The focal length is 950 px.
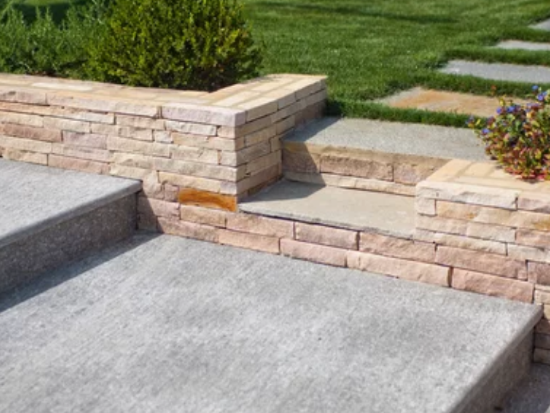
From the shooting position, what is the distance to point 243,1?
869 centimetres

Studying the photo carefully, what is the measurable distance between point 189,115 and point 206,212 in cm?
43

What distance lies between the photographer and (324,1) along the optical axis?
8.70 meters

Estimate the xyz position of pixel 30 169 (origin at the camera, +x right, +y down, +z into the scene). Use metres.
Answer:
(-1.17, -0.18, 4.54)

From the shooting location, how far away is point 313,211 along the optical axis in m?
3.91

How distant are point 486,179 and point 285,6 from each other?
17.0 ft

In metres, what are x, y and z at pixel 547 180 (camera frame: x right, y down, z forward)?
(1.00, -0.09, 3.48)

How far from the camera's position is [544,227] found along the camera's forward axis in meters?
3.29

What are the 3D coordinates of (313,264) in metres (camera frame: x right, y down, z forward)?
(0.15, 0.24, 3.87)

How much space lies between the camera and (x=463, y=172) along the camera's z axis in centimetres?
367

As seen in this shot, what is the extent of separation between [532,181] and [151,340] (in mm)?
1500

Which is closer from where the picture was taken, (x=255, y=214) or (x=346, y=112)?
(x=255, y=214)

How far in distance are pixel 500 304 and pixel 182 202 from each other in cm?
148

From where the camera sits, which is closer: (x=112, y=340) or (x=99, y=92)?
(x=112, y=340)

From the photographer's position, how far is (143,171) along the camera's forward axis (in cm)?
425

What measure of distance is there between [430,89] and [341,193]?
153 centimetres

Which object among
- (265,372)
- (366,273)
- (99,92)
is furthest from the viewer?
(99,92)

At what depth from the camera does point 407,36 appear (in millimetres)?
6875

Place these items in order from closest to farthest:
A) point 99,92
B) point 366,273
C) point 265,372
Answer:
point 265,372 < point 366,273 < point 99,92

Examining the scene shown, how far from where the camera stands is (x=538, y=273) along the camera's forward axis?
336 centimetres

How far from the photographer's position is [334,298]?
3.55 m

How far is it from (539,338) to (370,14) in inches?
195

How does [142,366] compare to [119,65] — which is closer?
[142,366]
